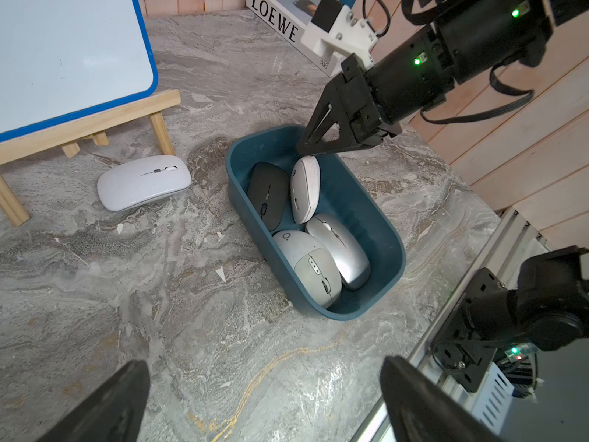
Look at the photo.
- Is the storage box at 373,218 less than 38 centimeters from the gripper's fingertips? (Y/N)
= Y.
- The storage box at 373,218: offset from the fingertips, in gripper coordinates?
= 14.9 centimeters to the right, then 6.1 centimeters down, then 24.8 centimeters forward.
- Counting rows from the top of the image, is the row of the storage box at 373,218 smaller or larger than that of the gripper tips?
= Smaller.
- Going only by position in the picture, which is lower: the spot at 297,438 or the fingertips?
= The spot at 297,438.
